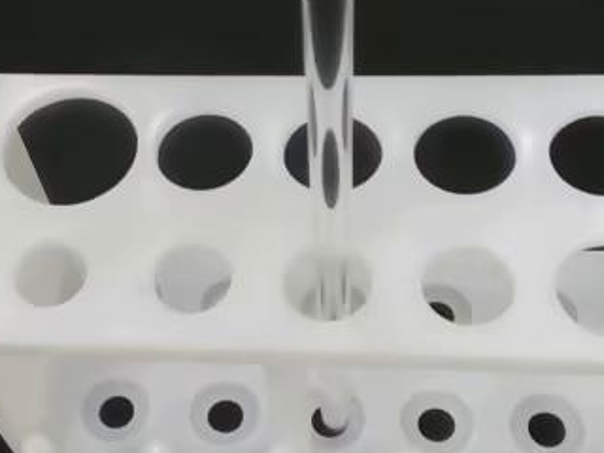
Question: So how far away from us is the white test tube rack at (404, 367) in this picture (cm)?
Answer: Approx. 23.6cm.

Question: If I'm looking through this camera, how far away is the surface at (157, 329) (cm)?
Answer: Approx. 23.5cm.

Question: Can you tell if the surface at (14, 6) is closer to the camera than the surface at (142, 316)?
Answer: No.

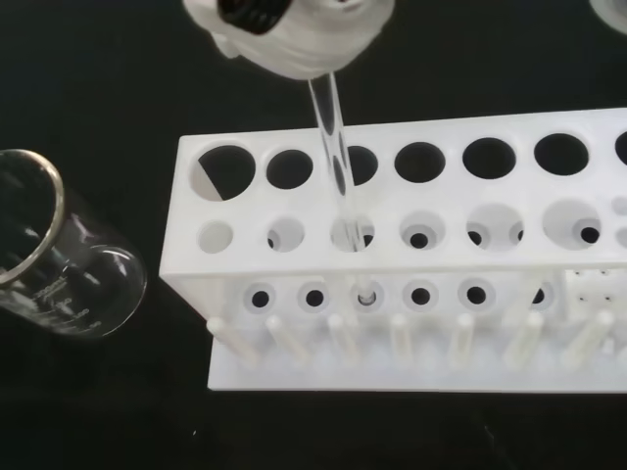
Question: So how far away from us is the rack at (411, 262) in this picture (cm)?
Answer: Approx. 23.8cm.

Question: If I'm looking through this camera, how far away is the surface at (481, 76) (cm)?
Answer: Approx. 37.9cm.

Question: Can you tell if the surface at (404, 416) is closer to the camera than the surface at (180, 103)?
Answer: Yes.

